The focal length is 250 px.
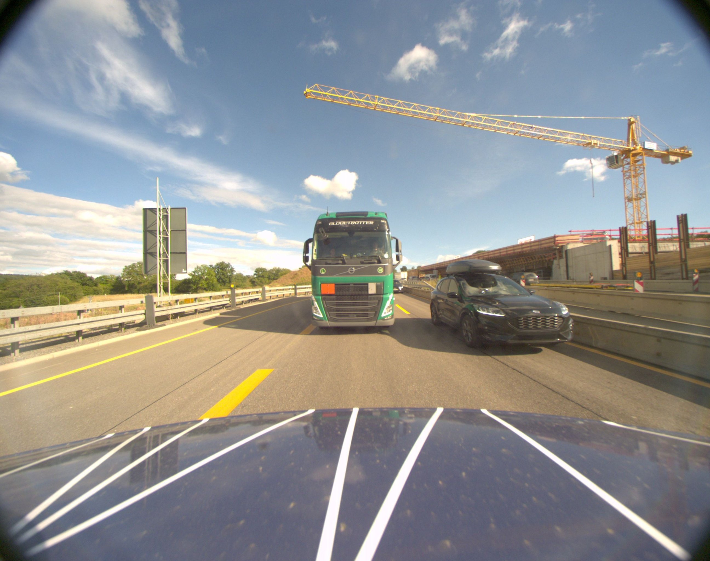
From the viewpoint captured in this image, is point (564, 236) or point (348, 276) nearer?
point (348, 276)

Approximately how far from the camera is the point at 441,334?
740 centimetres

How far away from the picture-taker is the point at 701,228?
1101 inches

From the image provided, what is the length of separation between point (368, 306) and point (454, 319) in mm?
2249

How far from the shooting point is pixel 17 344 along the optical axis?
5.54m

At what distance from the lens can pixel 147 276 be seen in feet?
36.6

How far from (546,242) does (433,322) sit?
3260 centimetres

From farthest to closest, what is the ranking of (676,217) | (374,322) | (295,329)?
(676,217)
(295,329)
(374,322)

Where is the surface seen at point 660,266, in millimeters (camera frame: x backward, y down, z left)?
(-20264, -1363, -24722)

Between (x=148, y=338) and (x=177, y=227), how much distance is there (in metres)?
5.37

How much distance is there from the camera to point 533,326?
5.17 meters

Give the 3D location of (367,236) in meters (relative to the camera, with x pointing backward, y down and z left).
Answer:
(-7.00, -1.31, -0.31)

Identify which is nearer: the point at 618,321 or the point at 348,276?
the point at 348,276

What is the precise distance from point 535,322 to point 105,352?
34.6ft

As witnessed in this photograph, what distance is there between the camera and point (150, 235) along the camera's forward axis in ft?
36.7

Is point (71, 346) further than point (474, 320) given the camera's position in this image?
Yes

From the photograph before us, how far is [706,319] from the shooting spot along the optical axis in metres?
6.40

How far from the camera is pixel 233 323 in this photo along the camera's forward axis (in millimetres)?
10830

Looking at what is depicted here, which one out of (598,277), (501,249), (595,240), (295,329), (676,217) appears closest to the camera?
(295,329)

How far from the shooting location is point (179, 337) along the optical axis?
820cm

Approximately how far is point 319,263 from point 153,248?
857 cm

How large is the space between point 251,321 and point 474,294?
29.7ft

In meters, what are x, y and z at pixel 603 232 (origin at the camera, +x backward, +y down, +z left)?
(-31.37, -6.37, -31.11)
